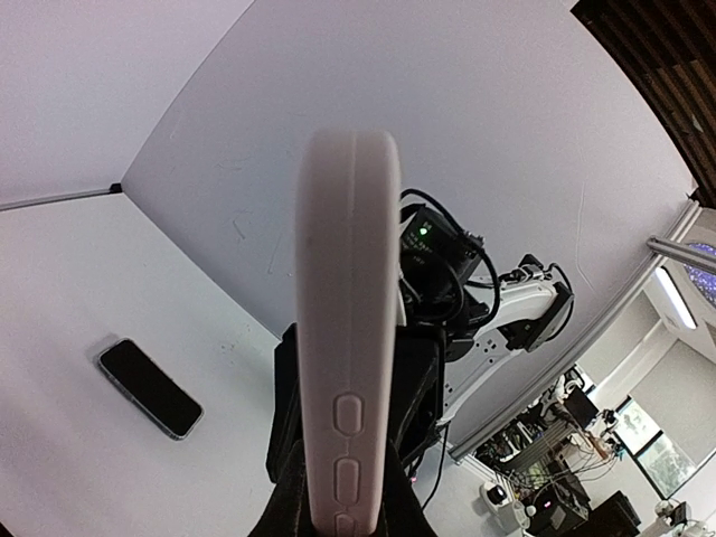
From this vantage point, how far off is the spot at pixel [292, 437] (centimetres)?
Roughly 17 centimetres

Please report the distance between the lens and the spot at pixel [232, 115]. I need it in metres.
Roughly 0.73 metres

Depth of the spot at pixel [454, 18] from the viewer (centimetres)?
Roughly 64 centimetres

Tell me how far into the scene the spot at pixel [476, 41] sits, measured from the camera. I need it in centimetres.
Roughly 65 centimetres

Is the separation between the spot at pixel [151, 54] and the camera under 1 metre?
Yes

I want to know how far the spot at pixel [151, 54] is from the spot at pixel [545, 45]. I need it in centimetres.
Roughly 77 centimetres

